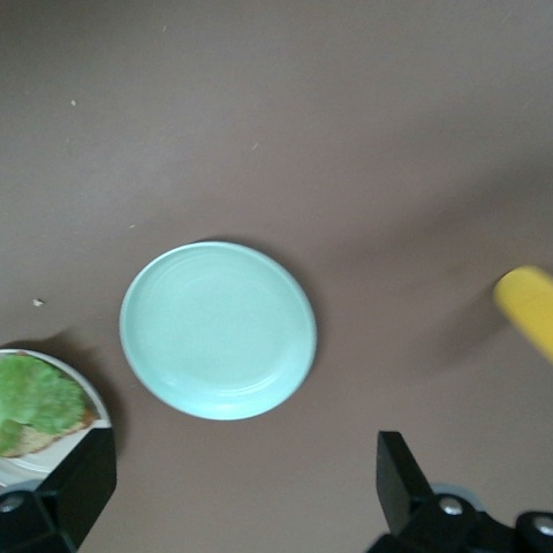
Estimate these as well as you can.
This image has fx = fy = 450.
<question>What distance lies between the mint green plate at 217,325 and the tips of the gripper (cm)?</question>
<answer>31.2 cm from the fingertips.</answer>
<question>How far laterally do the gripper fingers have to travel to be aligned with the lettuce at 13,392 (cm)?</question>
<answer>Approximately 26.3 cm to the left.</answer>
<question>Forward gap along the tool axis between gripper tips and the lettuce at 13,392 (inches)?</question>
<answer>11.3 in.</answer>
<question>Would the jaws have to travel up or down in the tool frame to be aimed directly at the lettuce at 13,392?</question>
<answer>Go down.</answer>
